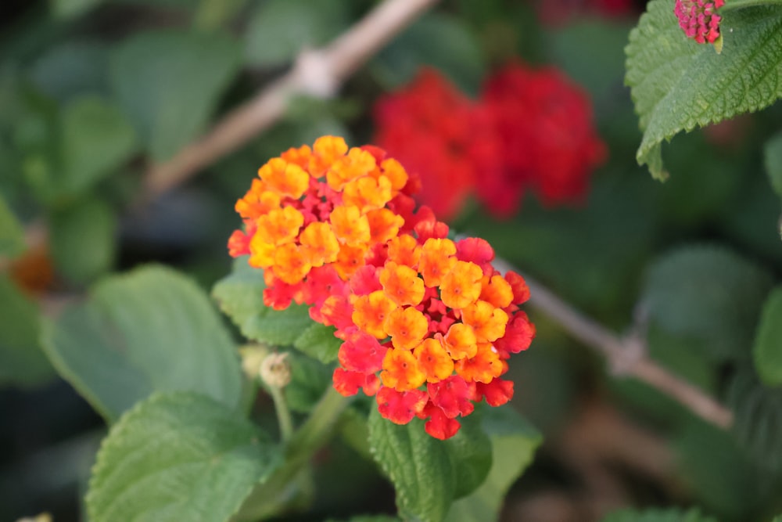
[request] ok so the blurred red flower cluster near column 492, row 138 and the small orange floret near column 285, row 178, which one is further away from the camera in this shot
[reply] the blurred red flower cluster
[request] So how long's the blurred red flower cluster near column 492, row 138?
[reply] 56 millimetres
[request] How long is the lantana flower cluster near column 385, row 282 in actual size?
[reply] 48 millimetres
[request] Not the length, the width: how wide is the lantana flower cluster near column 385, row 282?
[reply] 26 millimetres
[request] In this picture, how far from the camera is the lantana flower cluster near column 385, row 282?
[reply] 169 millimetres
